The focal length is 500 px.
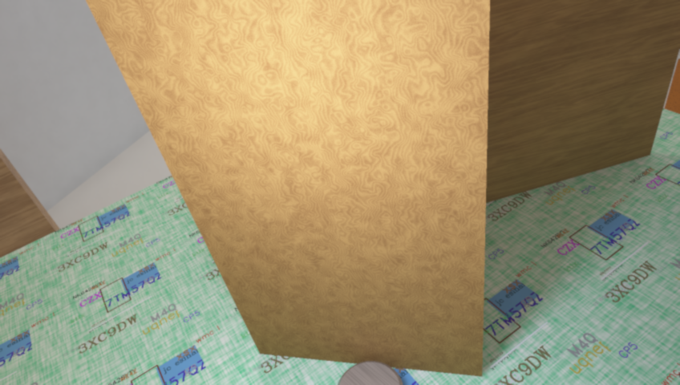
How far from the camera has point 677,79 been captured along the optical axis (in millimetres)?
2209

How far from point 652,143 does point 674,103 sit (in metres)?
1.73

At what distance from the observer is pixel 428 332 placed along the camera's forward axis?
60.0 cm

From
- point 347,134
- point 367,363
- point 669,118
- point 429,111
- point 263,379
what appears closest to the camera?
point 429,111

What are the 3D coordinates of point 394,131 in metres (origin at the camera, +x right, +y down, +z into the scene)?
(0.045, -0.051, 0.419)

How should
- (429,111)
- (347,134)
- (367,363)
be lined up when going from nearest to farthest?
(429,111) → (347,134) → (367,363)

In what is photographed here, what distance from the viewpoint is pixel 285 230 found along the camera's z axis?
531mm

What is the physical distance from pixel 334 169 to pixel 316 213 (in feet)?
0.21

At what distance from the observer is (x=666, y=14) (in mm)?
723

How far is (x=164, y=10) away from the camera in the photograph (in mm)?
389

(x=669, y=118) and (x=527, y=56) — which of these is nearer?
(x=527, y=56)

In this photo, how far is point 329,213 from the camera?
19.70 inches

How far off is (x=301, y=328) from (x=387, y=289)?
0.15m

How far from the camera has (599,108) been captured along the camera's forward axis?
31.57 inches

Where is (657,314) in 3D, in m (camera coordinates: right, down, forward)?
(0.421, 0.161, 0.664)

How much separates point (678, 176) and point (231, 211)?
76.0 centimetres

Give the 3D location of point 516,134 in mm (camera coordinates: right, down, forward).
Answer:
(280, -92, 795)

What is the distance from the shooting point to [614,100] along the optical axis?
79.9 centimetres

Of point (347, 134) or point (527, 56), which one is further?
point (527, 56)

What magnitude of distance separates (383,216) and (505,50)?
36.0 centimetres

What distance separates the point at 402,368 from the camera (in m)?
0.67

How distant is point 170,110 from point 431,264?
29.8cm

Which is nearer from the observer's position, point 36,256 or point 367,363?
point 367,363
